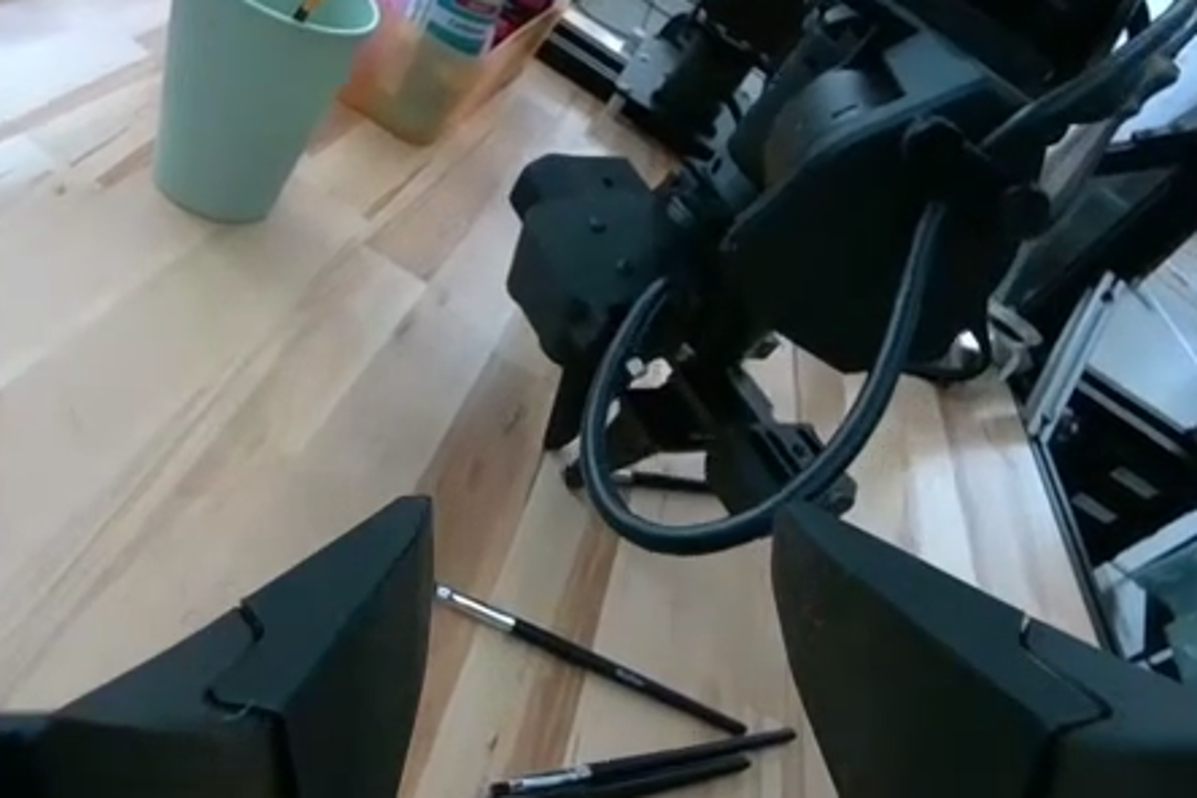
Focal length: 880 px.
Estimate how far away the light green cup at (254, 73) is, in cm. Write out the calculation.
Physical size ≈ 7.0 cm
Endpoints: (166, 65), (343, 82)
Apparent size = √((343 − 166)² + (82 − 65)²) = 178 px
Depth = focal length × physical size / apparent size = 880 × 7.0 / 178 = 34.6 cm
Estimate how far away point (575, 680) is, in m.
0.319
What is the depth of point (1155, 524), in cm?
83.1
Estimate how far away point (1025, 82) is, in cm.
24.1
